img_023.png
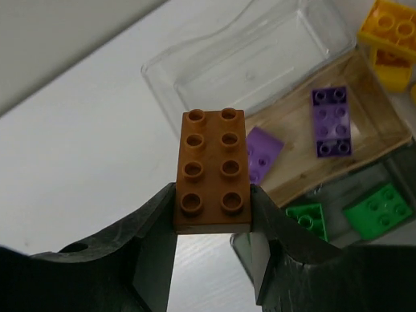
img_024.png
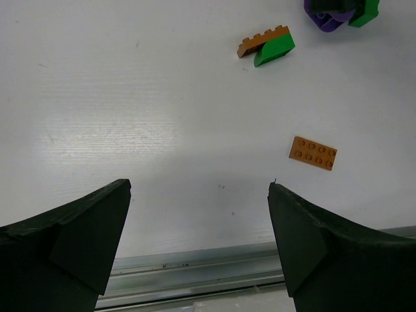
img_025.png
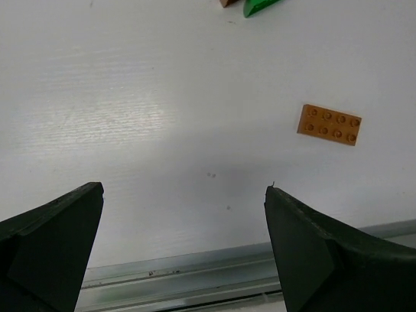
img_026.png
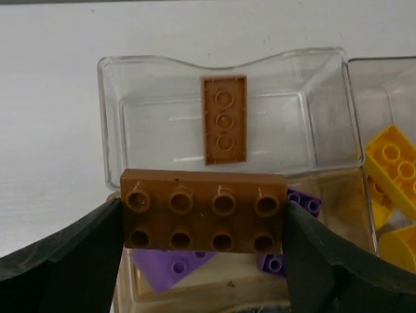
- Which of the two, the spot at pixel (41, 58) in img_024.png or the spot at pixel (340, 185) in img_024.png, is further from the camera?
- The spot at pixel (340, 185) in img_024.png is the more distant one.
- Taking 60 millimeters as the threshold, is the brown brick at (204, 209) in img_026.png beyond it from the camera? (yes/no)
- Yes.
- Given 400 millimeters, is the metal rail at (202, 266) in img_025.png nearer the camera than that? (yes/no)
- Yes.
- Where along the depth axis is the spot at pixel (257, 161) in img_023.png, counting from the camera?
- Somewhere near 270 millimeters.
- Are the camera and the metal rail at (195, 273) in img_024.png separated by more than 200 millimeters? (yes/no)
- Yes.
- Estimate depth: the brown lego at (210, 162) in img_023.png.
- 141 millimeters from the camera.
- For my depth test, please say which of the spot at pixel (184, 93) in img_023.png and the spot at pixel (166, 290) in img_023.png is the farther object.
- The more distant is the spot at pixel (184, 93) in img_023.png.
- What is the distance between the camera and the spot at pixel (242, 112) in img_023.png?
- That's 158 millimeters.
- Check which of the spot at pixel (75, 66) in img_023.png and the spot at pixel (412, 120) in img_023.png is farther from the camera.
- The spot at pixel (75, 66) in img_023.png lies farther out.
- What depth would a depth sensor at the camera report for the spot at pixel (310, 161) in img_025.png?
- Somewhere near 333 millimeters.
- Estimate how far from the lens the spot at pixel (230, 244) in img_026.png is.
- That's 136 millimeters.
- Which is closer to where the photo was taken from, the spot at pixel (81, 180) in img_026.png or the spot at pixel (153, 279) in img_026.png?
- The spot at pixel (153, 279) in img_026.png is closer to the camera.
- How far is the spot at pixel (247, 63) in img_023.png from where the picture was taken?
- Looks like 316 millimeters.
